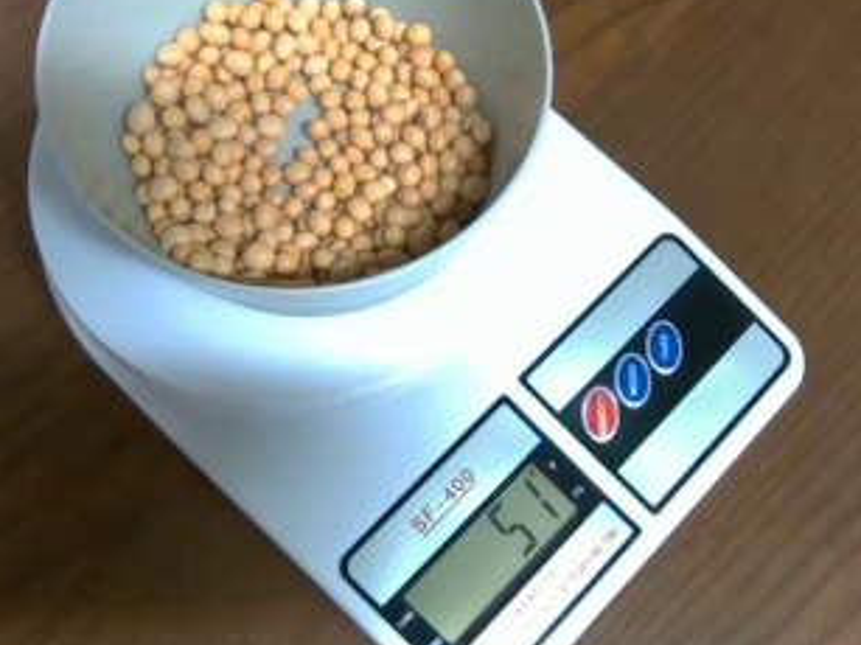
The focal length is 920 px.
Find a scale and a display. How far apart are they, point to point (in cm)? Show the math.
Scale: pixel (472, 433), depth ≈ 25.7 cm
Display: pixel (509, 537), depth ≈ 25.3 cm
Gap in the image plane ≈ 3.0 cm
Depth gap = 25.7 − 25.3 = 0.4 cm
Straight-line distance = √(gap in the image plane² + depth gap²) = √(3.0² + 0.4²) = 3.0 cm
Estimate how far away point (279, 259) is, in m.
0.232
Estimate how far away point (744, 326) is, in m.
0.278
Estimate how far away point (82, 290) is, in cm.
21.9
